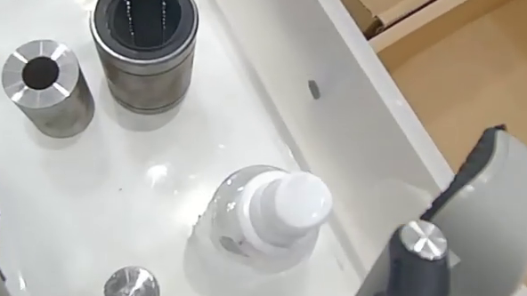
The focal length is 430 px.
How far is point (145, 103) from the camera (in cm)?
24.2
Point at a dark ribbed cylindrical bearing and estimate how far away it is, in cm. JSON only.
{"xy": [144, 19], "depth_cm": 23.0}
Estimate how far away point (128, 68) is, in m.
0.20
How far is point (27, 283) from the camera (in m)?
0.23
